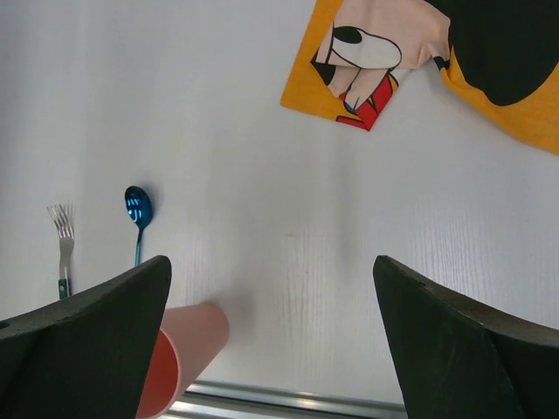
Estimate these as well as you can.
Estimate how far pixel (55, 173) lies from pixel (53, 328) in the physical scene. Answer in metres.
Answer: Just about 0.502m.
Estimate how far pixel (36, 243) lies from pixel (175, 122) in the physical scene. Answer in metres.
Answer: Just about 0.274m.
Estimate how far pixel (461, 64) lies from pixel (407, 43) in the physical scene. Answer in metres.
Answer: Just about 0.060m.
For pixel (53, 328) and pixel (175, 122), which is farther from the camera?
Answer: Pixel (175, 122) is further.
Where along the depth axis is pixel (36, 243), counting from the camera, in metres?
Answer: 0.488m from the camera.
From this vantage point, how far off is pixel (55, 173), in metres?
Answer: Somewhere near 0.485m.
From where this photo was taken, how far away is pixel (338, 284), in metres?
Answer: That's 0.370m.
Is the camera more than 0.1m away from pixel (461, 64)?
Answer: Yep
